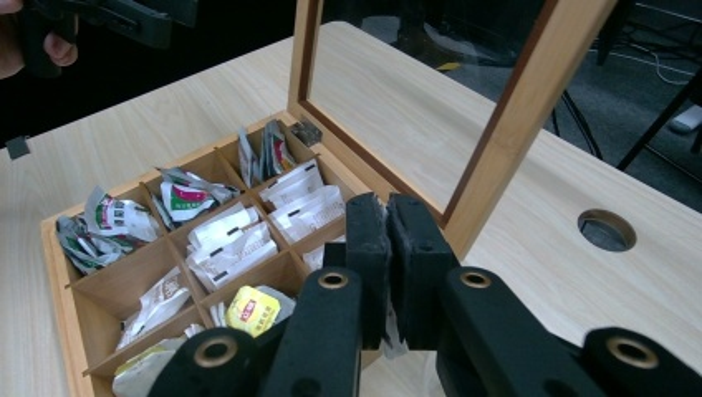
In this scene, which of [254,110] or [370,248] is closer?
[370,248]

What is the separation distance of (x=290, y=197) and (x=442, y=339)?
0.808 ft

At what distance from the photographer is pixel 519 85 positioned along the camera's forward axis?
178 mm

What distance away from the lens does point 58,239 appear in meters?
0.272

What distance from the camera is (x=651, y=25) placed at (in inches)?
70.23

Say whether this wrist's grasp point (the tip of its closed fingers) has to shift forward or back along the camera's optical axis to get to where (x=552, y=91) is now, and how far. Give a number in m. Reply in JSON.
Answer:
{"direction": "forward", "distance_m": 0.055}

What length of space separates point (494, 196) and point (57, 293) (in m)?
0.295

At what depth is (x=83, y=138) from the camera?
1.566 ft

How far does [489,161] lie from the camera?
0.663 feet

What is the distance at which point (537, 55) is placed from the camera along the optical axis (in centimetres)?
16.7

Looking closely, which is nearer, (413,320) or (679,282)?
(413,320)

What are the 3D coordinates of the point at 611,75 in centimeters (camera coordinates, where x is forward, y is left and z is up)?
(157.5, -115.4, 54.3)

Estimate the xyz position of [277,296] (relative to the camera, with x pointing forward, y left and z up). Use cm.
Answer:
(24.6, 5.0, -6.8)

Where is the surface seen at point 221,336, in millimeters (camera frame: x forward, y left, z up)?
(60, 22, -23)

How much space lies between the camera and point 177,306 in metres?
0.251

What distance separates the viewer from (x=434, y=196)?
0.825 ft

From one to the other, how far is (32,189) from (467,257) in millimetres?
493

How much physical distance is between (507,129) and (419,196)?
8.6 cm

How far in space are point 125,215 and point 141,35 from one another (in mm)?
138

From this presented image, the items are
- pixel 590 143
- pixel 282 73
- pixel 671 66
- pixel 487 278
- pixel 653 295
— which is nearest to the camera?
pixel 487 278

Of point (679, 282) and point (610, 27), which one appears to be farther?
point (610, 27)

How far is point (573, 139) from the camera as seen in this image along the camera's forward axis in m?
1.327

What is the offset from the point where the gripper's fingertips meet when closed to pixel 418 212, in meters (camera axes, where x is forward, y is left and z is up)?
(-0.010, -0.010, 0.002)

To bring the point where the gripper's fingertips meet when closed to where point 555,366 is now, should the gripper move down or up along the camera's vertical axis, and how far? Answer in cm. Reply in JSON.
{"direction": "down", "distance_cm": 1.7}

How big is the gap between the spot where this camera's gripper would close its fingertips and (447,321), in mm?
44

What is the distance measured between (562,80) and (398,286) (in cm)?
13.9

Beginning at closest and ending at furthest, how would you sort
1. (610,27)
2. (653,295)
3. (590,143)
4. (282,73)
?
1. (653,295)
2. (282,73)
3. (590,143)
4. (610,27)
